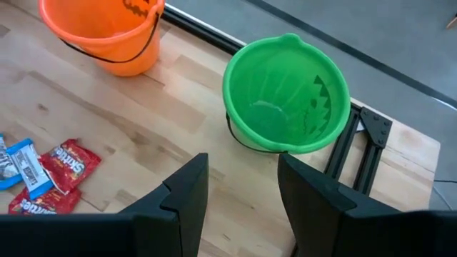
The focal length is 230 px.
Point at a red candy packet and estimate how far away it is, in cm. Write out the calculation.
Location: (70, 163)
Endpoints: (60, 145), (82, 179)
Size in pixels = √((82 - 60)² + (179 - 145)²) = 40 px
Actual size ≈ 6.5 cm
Depth = focal length · actual size / size in pixels = 230 · 6.5 / 40 = 37.4 cm
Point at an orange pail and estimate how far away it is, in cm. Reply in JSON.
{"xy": [110, 27], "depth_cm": 43.9}
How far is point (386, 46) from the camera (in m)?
1.67
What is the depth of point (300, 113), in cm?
40.1
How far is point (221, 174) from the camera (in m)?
0.39
